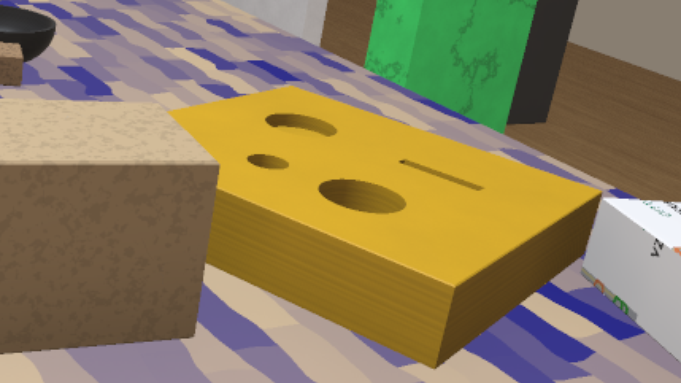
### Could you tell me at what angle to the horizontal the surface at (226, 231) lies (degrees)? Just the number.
90

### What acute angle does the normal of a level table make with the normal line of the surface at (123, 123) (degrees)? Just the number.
0

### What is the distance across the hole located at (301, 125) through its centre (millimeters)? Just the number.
33

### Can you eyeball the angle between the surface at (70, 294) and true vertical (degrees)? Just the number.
0

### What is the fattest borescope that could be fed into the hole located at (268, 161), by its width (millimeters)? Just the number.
17

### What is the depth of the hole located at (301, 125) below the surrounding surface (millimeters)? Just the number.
6

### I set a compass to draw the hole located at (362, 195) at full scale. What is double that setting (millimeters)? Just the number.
33

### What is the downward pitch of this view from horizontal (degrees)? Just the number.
20

